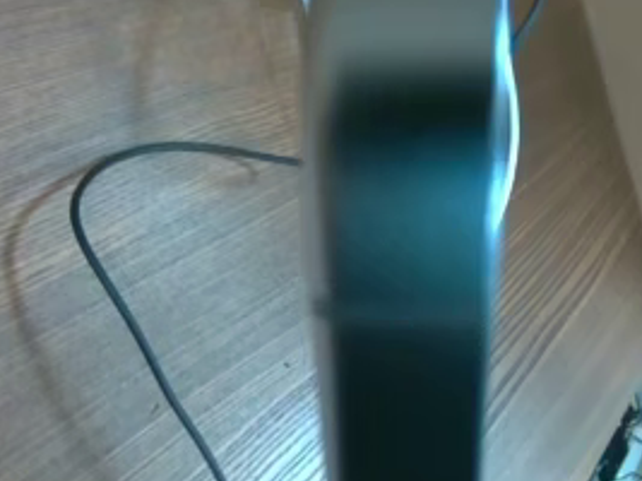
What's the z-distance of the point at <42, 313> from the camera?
~35.9 cm.
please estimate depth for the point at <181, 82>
~43.0 cm.
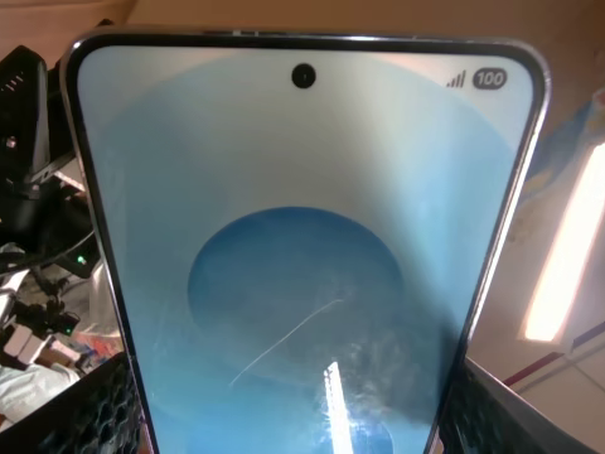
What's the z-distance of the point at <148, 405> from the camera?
~9.0 cm.
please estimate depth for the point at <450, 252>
~7.3 cm.
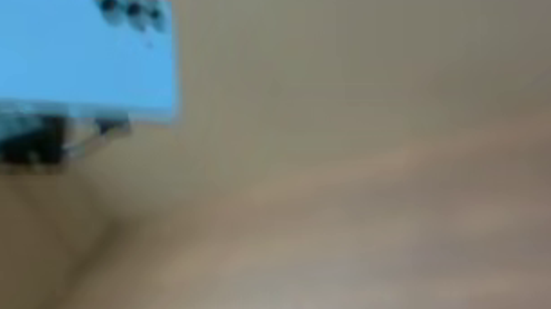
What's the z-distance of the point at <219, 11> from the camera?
~78.0 cm.
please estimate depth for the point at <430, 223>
~62.7 cm.
